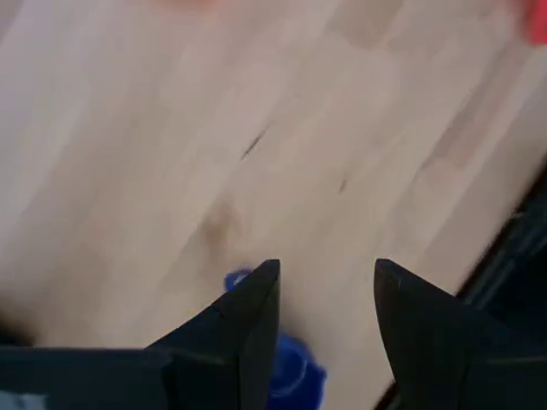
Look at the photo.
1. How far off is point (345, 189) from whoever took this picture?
33.6 cm or so.
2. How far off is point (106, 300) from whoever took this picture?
34.6 cm or so.
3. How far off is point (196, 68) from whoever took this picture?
33.0 cm or so.
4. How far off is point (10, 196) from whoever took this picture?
34.1 cm or so.
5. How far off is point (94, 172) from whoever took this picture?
33.8 cm or so.
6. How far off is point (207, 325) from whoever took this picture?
6.7 cm or so.
